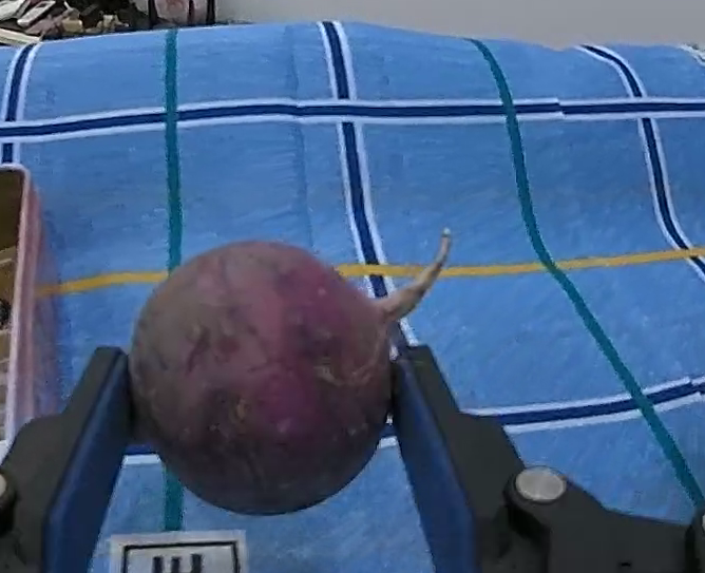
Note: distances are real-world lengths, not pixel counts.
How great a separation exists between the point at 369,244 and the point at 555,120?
112mm

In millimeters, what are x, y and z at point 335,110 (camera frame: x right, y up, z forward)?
(-7, 79, 284)

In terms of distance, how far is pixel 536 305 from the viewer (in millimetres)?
250

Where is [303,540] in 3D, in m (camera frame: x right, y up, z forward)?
(-0.011, -0.069, 0.165)

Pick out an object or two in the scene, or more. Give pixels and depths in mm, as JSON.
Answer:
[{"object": "round purple radish", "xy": [265, 376], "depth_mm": 101}, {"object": "pink tin", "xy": [27, 259], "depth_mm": 187}]

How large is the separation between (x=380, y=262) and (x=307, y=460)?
0.164 metres

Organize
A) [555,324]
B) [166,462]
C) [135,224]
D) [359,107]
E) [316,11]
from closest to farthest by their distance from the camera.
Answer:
[166,462], [555,324], [135,224], [359,107], [316,11]

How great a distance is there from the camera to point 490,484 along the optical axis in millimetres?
85

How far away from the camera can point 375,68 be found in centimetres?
29.0

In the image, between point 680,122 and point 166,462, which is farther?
point 680,122

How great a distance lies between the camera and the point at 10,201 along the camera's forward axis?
0.231m

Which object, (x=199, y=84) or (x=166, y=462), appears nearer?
(x=166, y=462)

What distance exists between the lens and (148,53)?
0.282 m

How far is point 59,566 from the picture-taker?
0.070m

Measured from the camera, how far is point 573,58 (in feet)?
1.034

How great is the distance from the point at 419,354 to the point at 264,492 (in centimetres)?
3.7

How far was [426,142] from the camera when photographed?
287mm

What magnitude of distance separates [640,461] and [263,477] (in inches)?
5.56
